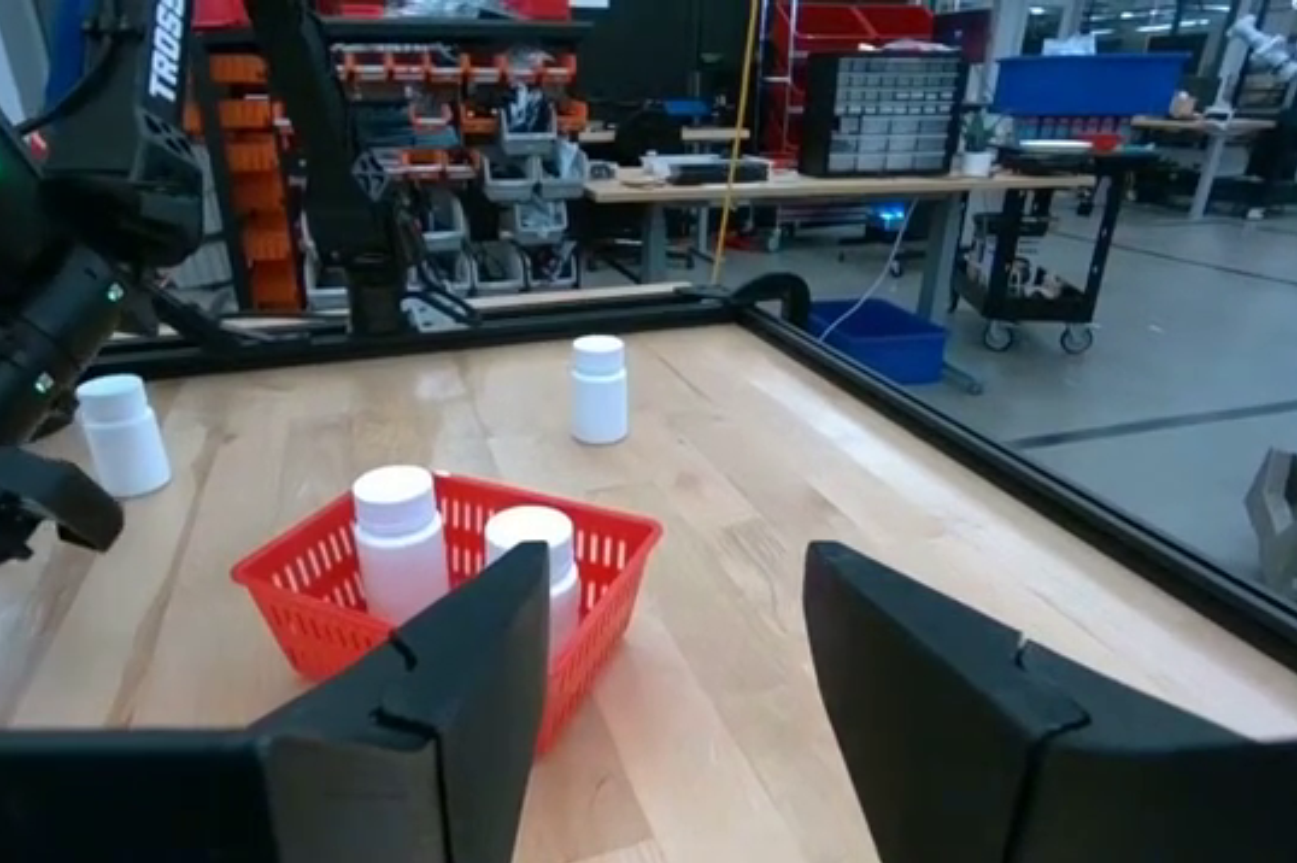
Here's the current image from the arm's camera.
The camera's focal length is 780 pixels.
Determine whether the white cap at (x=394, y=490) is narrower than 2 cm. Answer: No.
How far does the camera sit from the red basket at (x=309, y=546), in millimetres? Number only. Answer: 348
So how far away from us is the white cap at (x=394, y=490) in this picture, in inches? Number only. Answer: 13.5
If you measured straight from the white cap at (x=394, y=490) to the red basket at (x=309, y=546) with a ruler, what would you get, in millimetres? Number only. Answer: 47
